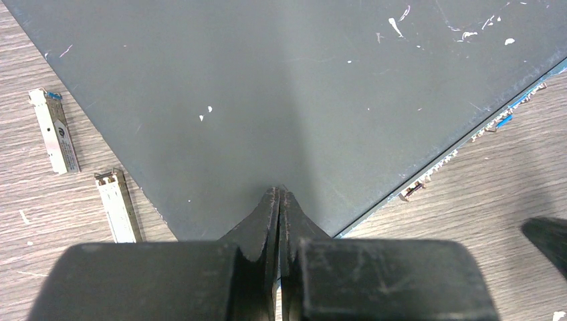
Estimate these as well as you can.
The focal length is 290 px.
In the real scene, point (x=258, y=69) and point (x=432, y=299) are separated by 14.3 centimeters, point to point.
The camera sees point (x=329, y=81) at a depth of 15.6 centimeters.
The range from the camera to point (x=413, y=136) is 15.6 centimeters.
